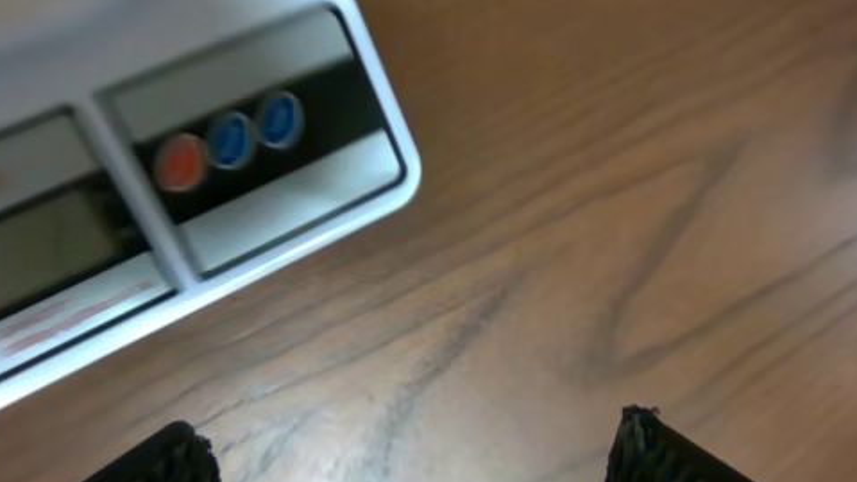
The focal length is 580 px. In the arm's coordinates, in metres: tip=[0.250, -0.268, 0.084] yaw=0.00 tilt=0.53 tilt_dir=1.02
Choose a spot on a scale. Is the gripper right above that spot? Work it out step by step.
Scale: at (99, 167)
Where the gripper would land: (322, 350)
Offset right in the image ≈ -0.061 m
Offset up in the image ≈ 0.054 m
Image right, in the arm's axes = (cos(yaw), sin(yaw)) = (cos(0.00), sin(0.00)) = (1.000, 0.000)
Image up, in the arm's axes = (-sin(yaw), cos(yaw)) = (0.000, 1.000)
Move = offset right × image right + offset up × image up = -0.061 × (1.000, 0.000) + 0.054 × (0.000, 1.000) = (-0.061, 0.054) m
New position = tip + move = (0.250, -0.268) + (-0.061, 0.054) = (0.189, -0.214) m
Distance to move = √((-0.061)² + 0.054²) = 0.081 m
Lined up (within 0.02 m)? 0.081 ≥ 0.02, so no
